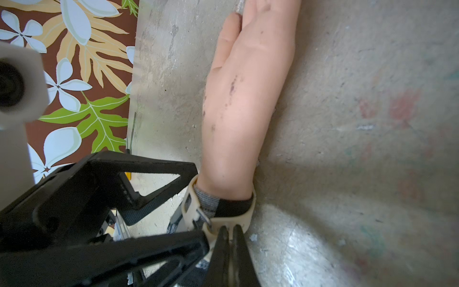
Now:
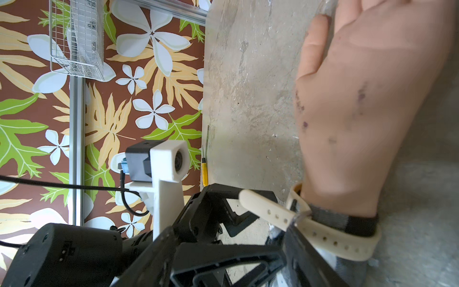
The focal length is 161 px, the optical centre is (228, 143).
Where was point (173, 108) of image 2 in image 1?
[90, 86]
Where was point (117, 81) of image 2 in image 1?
out of view
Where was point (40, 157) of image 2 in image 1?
out of view
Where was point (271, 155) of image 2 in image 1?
[189, 146]
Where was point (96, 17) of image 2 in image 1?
out of view
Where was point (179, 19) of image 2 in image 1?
out of view
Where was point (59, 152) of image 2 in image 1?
out of view
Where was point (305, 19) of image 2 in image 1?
[224, 15]
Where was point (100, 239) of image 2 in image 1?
moved
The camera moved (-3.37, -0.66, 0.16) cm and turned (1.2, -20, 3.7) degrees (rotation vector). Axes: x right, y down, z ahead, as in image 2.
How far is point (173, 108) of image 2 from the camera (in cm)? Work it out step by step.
Same point in image 1: (90, 86)
Lens distortion: small
Corrected for the turn = (90, 86) rotated by (-1.2, 20, -3.7) degrees = (166, 106)
Parallax in x = 166 - 173 = -7 px, too small to triangulate
Depth ~ 65.0 cm
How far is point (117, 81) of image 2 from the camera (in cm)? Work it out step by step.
Same point in image 1: out of view, so can't triangulate
Depth ~ 57.0 cm
